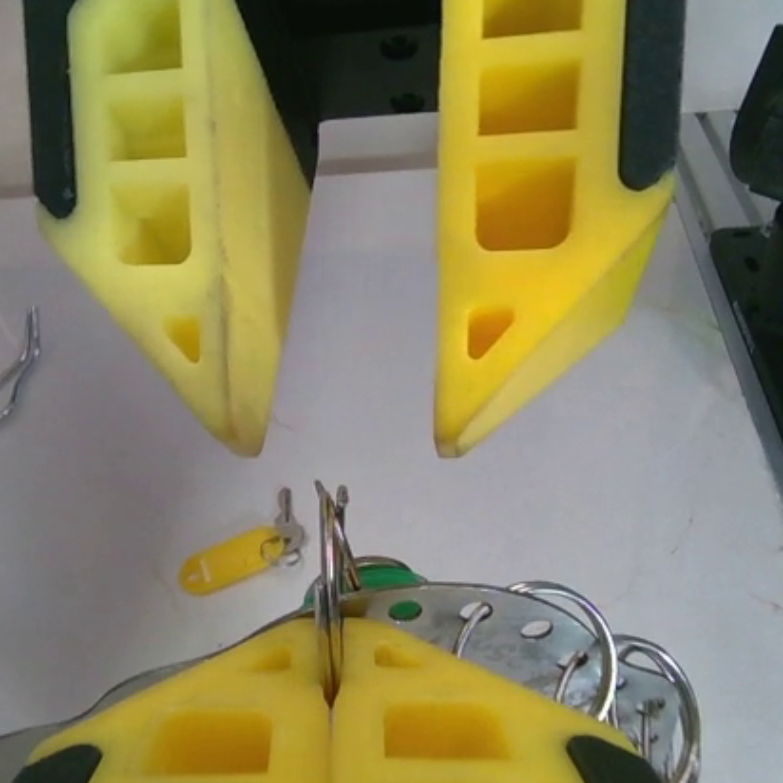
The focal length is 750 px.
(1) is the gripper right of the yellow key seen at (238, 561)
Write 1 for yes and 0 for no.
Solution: 1
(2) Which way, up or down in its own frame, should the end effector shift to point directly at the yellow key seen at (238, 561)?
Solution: down
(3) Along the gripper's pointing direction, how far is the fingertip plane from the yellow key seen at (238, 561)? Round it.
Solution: about 8 inches
